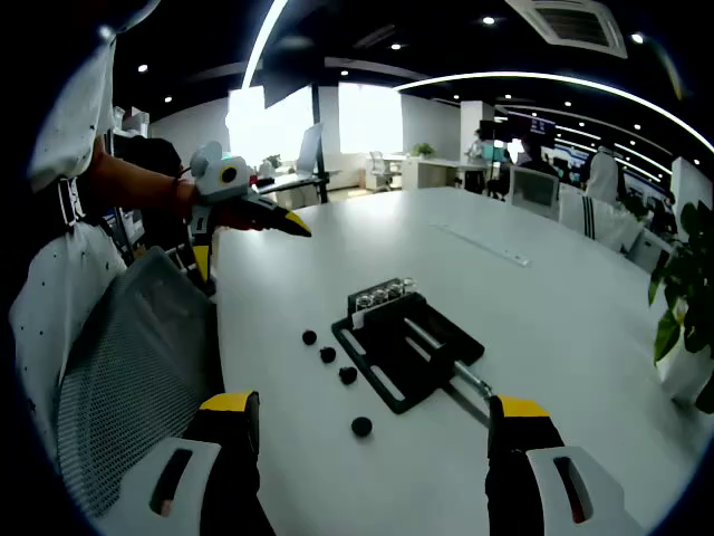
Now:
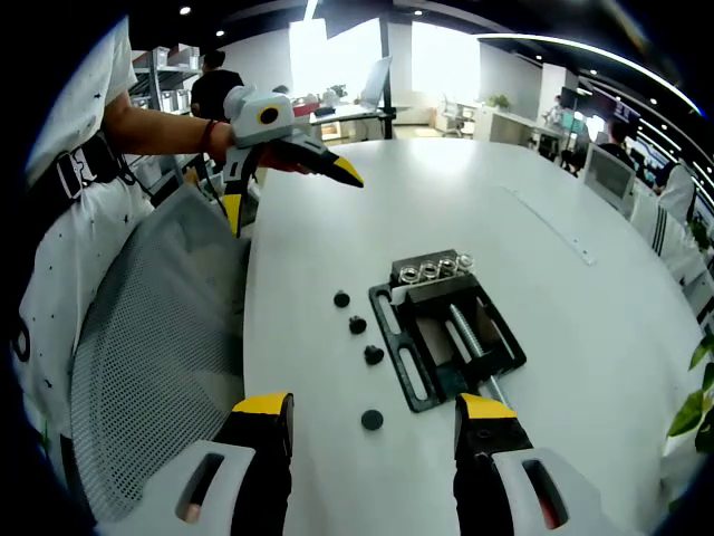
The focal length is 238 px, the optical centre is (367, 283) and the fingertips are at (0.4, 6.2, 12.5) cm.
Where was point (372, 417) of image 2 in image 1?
[361, 423]
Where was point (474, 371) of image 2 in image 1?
[439, 367]
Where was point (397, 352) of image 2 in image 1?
[368, 368]
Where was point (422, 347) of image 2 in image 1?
[388, 359]
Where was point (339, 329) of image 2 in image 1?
[312, 361]
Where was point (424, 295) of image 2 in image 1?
[380, 314]
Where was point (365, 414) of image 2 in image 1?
[354, 422]
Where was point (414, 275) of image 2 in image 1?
[368, 300]
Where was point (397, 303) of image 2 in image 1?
[358, 326]
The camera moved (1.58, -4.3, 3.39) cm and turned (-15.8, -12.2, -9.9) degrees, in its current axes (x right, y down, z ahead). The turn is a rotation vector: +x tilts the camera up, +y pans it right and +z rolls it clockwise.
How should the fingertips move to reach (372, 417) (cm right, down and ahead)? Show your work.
Same point in image 1: (361, 423)
Lens distortion: noticeable, but triangulation still works here
Without the rotation = (361, 423) rotated by (15.8, 12.2, 9.9) degrees = (394, 348)
Shift in y = 348 - 417 = -69 px
Pixels from centre = 348 - 283 = 65 px
Depth = (focal length * move down - pixels from centre * move ahead) / shift = (238 * (-4.3) - 65 * 3.39) / (-69) = (-1023.4 - 220.35) / (-69) = -1243.75 / (-69) = 18.0 cm
Right of the camera: about 0.4 cm
Down from the camera: about 11.4 cm
From the fingertips = (right, down, depth) - fingertips = (0.4, 11.4, 18.0) - (0.4, 6.2, 12.5) = (0.0, 5.2, 5.5) cm
If I closed now, would that point be between the fingertips? no
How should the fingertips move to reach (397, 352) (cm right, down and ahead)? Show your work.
Same point in image 1: (368, 368)
Lens distortion: small
Without the rotation = (368, 368) rotated by (15.8, 12.2, 9.9) degrees = (409, 303)
Shift in y = 303 - 352 = -49 px
Pixels from centre = 303 - 283 = 20 px
Depth = (focal length * move down - pixels from centre * move ahead) / shift = (238 * (-4.3) - 20 * 3.39) / (-49) = (-1023.4 - 67.8) / (-49) = -1091.2 / (-49) = 22.3 cm
Right of the camera: about 2.9 cm
Down from the camera: about 6.7 cm
From the fingertips = (right, down, depth) - fingertips = (2.9, 6.7, 22.3) - (0.4, 6.2, 12.5) = (2.5, 0.5, 9.8) cm
If I closed now, would that point be between the fingertips? no
